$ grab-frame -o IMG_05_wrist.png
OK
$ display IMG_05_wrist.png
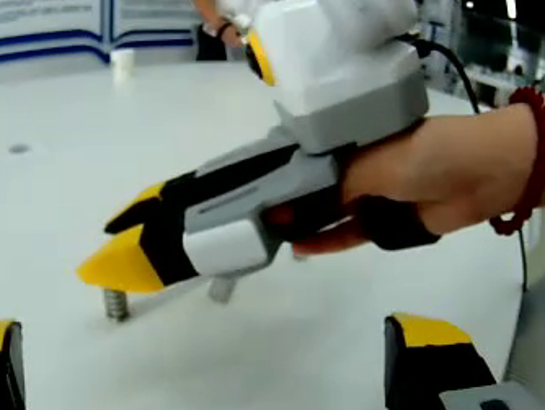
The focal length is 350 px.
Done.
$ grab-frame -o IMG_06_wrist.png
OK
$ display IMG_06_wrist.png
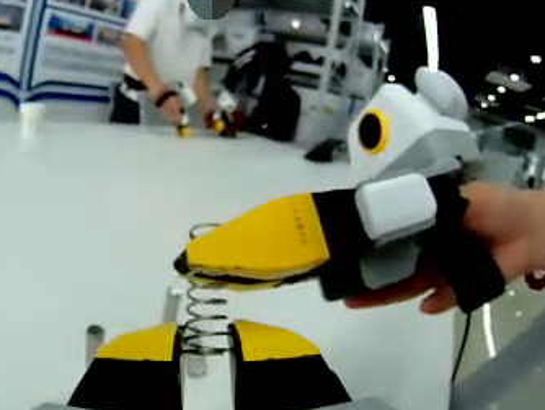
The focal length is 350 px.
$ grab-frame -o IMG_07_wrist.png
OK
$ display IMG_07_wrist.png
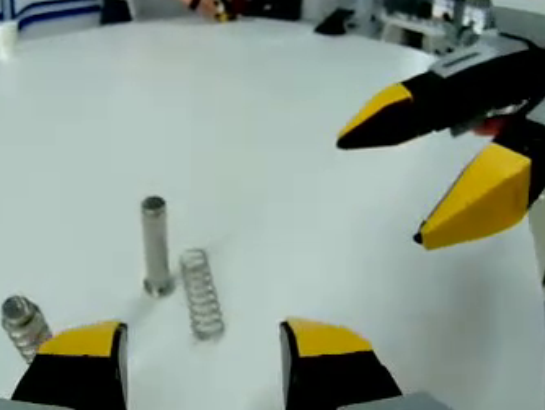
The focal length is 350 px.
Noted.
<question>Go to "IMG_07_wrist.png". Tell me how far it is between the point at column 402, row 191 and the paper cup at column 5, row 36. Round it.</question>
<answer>roughly 34 in</answer>
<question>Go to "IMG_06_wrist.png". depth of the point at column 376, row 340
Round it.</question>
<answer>roughly 14 in</answer>
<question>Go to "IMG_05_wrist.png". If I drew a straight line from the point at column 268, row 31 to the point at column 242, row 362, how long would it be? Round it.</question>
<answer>roughly 7 in</answer>
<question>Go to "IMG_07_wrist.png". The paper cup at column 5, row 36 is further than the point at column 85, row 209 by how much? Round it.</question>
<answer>roughly 13 in</answer>
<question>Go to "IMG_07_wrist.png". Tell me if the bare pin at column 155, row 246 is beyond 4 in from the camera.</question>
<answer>yes</answer>
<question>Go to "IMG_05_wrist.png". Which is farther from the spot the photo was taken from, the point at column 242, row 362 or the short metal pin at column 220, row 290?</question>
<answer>the short metal pin at column 220, row 290</answer>
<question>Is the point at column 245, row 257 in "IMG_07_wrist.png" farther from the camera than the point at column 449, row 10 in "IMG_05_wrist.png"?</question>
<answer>no</answer>
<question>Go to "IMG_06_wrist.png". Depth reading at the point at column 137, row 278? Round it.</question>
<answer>roughly 13 in</answer>
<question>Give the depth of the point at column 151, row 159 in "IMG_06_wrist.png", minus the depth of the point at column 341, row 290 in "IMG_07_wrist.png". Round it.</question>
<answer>25 in</answer>
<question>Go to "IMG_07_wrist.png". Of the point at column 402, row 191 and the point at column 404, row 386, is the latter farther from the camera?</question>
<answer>no</answer>
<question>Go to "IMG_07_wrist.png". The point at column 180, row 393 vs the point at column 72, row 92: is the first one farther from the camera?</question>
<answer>no</answer>
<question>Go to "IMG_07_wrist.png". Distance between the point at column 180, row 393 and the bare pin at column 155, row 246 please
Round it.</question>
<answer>roughly 3 in</answer>
